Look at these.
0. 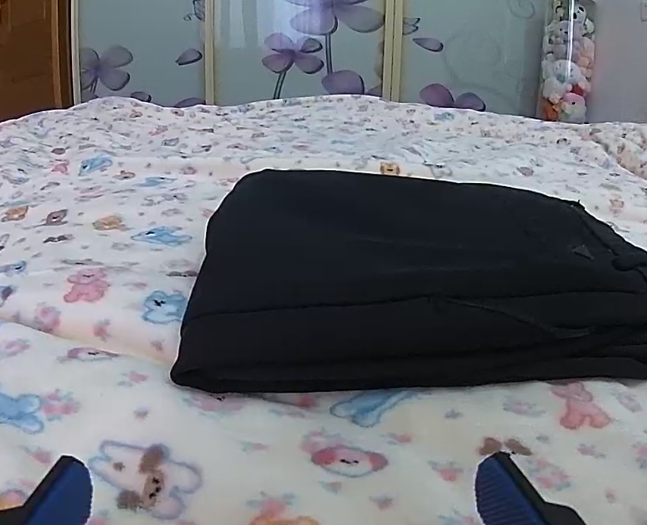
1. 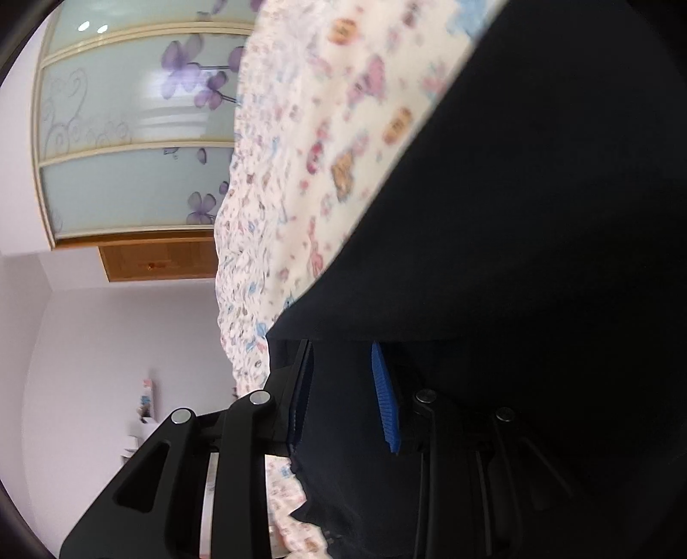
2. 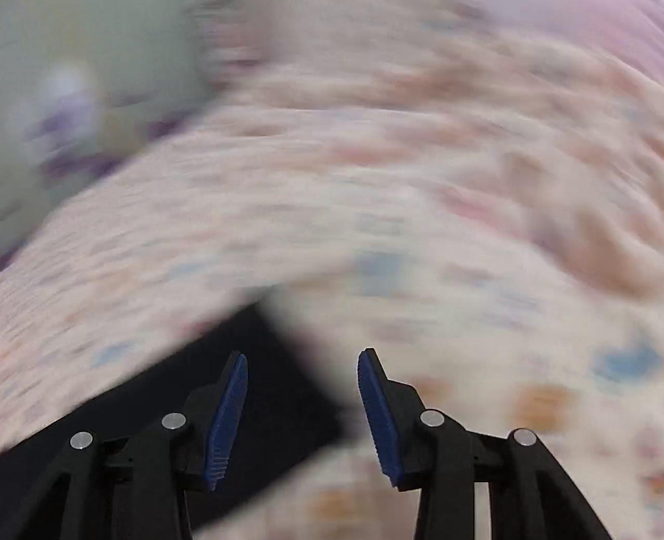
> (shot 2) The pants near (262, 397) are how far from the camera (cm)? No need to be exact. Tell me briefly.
Roughly 21 centimeters.
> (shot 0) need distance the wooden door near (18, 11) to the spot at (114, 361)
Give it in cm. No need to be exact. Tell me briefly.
328 centimeters or so.
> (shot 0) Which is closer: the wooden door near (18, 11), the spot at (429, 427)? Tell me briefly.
The spot at (429, 427), it seems.
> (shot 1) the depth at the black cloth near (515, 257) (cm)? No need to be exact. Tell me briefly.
About 8 centimeters.
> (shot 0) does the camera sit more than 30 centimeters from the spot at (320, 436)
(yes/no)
no
